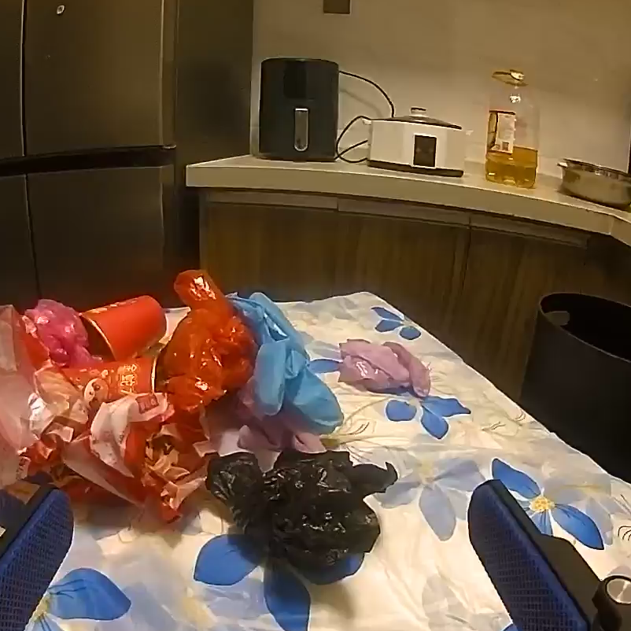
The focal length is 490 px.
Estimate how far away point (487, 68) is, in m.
1.244
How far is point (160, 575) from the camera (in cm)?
25.0
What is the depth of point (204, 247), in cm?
113.2
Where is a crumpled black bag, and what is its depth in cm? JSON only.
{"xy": [303, 511], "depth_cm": 23.7}
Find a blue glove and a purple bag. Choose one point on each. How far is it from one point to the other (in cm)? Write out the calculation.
Blue glove: at (287, 354), depth ≈ 35.4 cm
Purple bag: at (385, 366), depth ≈ 45.3 cm
Gap in the image plane ≈ 9.8 cm
Depth gap = 45.3 − 35.4 = 9.9 cm
Total distance = √(gap in the image plane² + depth gap²) = √(9.8² + 9.9²) = 13.9 cm
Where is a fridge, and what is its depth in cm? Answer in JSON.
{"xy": [67, 63], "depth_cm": 85.5}
